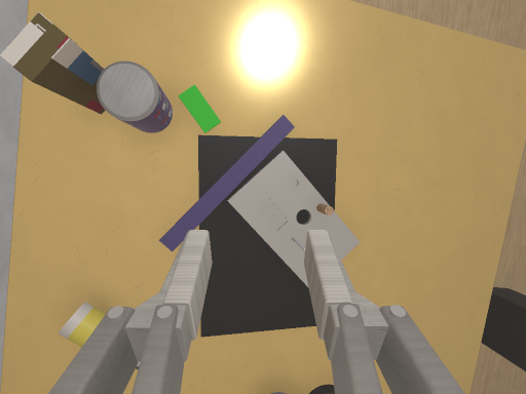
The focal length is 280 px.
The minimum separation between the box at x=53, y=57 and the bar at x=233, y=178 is 192 millimeters.
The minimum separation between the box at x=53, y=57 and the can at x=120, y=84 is 16 millimeters.
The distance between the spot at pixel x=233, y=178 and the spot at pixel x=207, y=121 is 99 millimeters.
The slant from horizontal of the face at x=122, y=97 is 0°.
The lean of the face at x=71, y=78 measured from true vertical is 0°.
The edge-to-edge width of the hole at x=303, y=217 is 27 millimeters.
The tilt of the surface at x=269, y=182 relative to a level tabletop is 0°.
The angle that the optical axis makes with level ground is 78°.
